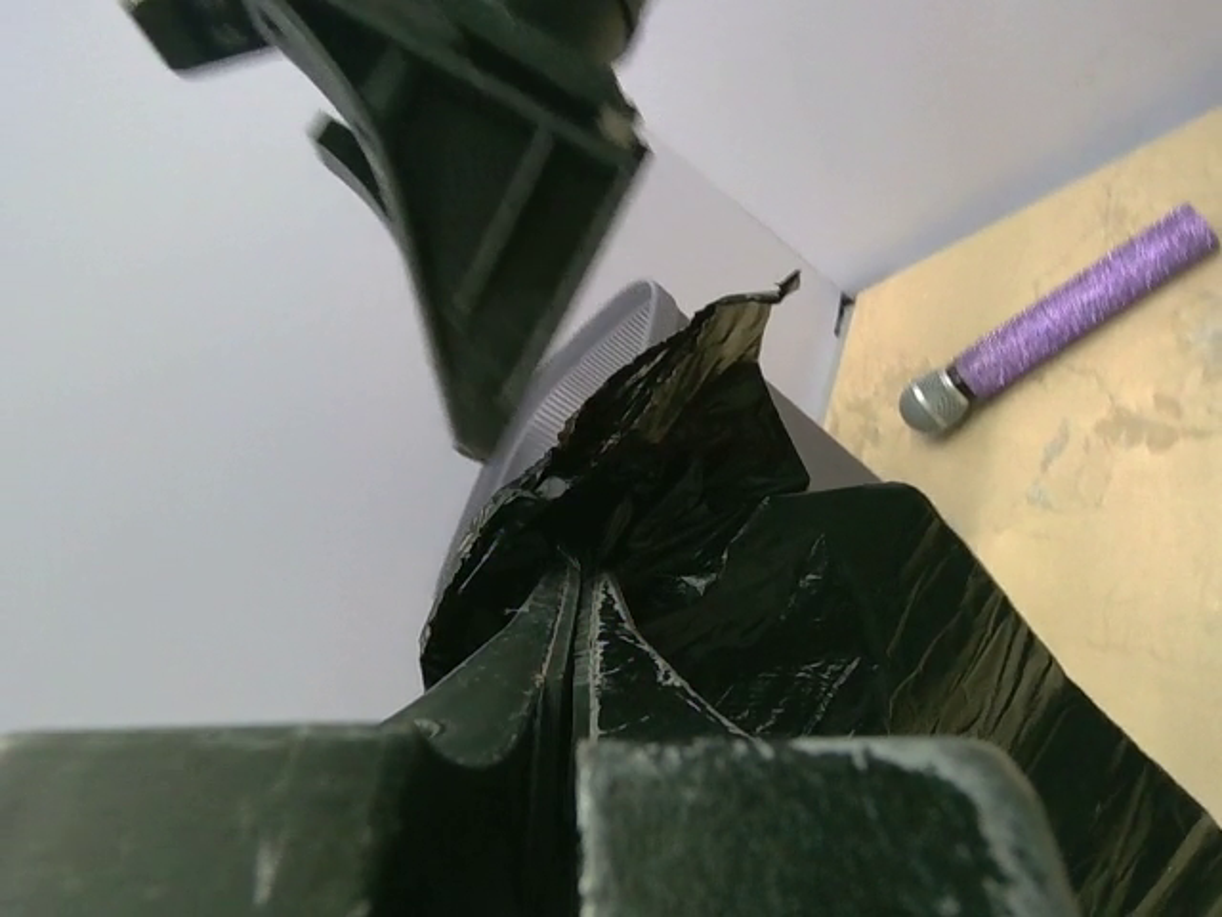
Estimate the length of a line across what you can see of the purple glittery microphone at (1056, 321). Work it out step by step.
Physical size ≈ 3.9 cm
Edge pixels: (1041, 299), (1070, 342)
Size in the image = √((1070 - 1041)² + (342 - 299)²) = 52 px
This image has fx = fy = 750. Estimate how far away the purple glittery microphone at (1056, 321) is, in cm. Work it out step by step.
Depth = focal length × physical size / size in the image = 750 × 3.9 / 52 = 56.2 cm
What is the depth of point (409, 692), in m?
0.565
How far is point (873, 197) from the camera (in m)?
0.784
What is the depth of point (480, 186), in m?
0.181
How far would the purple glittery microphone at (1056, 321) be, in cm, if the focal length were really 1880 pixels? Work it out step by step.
Depth = focal length × physical size / size in the image = 1880 × 3.9 / 52 = 141.0 cm
